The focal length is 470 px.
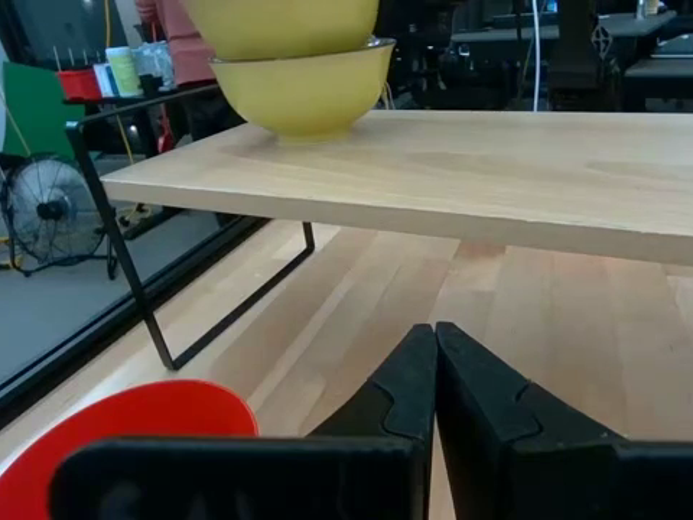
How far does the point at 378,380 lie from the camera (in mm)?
76

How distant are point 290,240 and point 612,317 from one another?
33.9 centimetres

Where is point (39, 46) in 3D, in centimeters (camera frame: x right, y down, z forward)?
(-231.0, -160.9, 370.3)

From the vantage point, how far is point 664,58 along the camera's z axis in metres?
1.037

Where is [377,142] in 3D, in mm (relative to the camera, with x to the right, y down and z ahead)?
(20, -75, 297)

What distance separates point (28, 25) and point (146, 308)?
438.5 centimetres

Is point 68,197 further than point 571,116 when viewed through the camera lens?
Yes

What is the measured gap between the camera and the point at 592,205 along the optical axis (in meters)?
0.178

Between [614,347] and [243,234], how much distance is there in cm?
40.9

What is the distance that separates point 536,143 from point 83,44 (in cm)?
421.2

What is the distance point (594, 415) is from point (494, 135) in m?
0.184

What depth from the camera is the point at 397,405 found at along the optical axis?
0.066 m

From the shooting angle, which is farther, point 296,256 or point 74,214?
point 74,214

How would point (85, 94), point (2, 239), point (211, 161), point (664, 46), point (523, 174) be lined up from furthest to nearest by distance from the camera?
point (2, 239) → point (85, 94) → point (664, 46) → point (211, 161) → point (523, 174)

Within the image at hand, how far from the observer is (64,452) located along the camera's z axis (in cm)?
23.8

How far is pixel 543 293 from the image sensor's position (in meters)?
0.395

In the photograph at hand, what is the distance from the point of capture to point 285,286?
17.93 inches

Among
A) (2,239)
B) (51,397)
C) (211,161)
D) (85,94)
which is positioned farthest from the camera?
(2,239)

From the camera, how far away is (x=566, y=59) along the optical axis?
1.942 feet

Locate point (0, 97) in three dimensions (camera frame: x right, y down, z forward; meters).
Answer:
(-2.647, -1.247, 3.783)

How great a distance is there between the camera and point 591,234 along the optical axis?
0.164 meters

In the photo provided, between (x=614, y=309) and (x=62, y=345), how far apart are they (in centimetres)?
44.1
